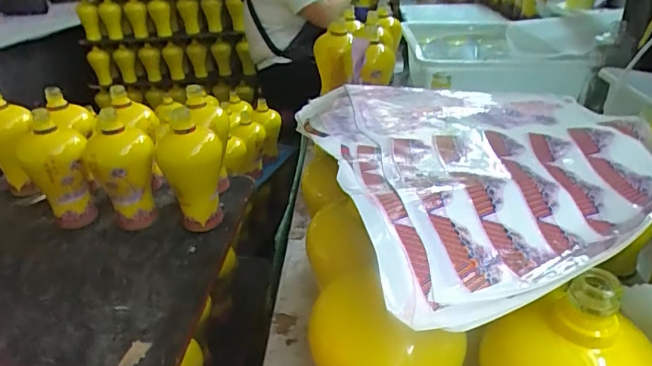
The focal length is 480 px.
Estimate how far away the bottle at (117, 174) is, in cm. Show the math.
Opposite edges: (114, 109), (120, 226)
Real span ≈ 19.1 cm
Span in the image = √((120 − 114)² + (226 − 109)²) = 117 px
Distance = focal length × real span ÷ span in the image = 480 × 19.1 ÷ 117 = 78.4 cm
